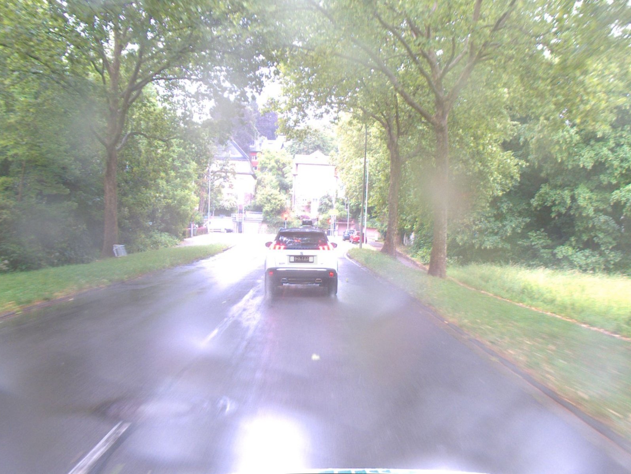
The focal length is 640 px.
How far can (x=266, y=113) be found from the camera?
130ft

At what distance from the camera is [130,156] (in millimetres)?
35795

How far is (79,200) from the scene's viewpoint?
3710 cm

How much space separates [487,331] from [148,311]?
6.09 meters

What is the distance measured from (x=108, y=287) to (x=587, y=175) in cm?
3899

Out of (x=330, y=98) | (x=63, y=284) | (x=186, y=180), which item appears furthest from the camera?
(x=186, y=180)

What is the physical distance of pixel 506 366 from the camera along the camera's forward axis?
24.3 feet

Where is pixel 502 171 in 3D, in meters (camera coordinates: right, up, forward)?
(10.94, 3.66, 36.98)

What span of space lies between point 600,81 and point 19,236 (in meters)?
27.0

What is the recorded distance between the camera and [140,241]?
44639mm

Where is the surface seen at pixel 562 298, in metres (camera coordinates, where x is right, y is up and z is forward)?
(10.20, -2.43, 26.04)

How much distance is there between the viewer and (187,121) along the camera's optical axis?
1428 inches

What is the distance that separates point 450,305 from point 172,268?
1431 cm

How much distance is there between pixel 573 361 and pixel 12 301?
967cm

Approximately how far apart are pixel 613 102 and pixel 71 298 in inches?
658

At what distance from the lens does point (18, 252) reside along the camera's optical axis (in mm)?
31818

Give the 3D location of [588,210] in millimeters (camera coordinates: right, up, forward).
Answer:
(17794, 1623, 40950)

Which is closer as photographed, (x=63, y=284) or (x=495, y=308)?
(x=495, y=308)

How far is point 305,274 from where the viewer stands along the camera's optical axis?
14.4 metres

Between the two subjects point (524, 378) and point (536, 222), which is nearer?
point (524, 378)

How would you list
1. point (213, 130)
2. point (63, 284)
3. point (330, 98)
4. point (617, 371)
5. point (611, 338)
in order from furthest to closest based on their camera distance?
point (213, 130)
point (330, 98)
point (63, 284)
point (611, 338)
point (617, 371)

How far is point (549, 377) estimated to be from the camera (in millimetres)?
6508

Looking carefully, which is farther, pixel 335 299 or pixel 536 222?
pixel 536 222
